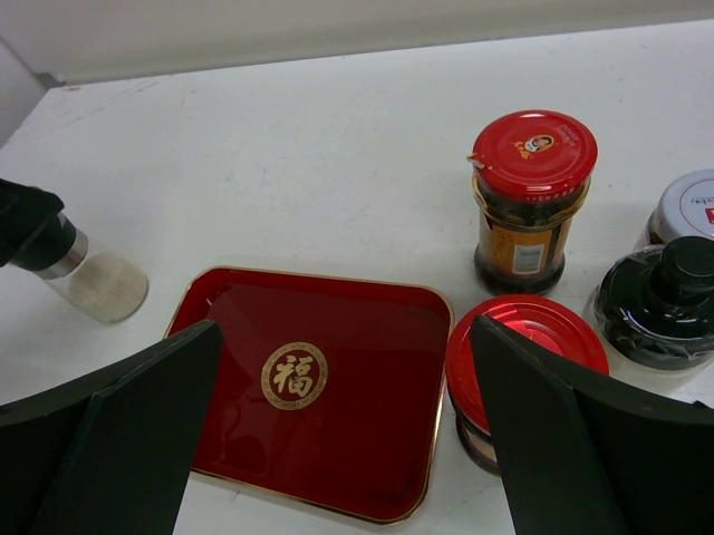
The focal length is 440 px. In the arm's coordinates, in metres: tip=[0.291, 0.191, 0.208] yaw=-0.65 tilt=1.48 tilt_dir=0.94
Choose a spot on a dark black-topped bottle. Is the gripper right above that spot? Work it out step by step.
Dark black-topped bottle: pixel (653, 303)
Going straight down, the gripper lands at: (418, 448)
Gap right in the image ~ 0.129 m
Gap up in the image ~ 0.032 m
Image right, in the arm's axes = (cos(yaw), sin(yaw)) = (cos(-0.65), sin(-0.65)) = (0.796, -0.605)
Image up, in the arm's axes = (-sin(yaw), cos(yaw)) = (0.605, 0.796)
Move = gap right * image right + gap up * image up = 0.129 * (0.796, -0.605) + 0.032 * (0.605, 0.796) = (0.122, -0.053) m
New position = tip + move = (0.291, 0.191) + (0.122, -0.053) = (0.413, 0.138) m
Length of the move = sqrt(0.122**2 + (-0.053)**2) = 0.133 m
Lined up (within 0.02 m)? 0.133 >= 0.02, so no
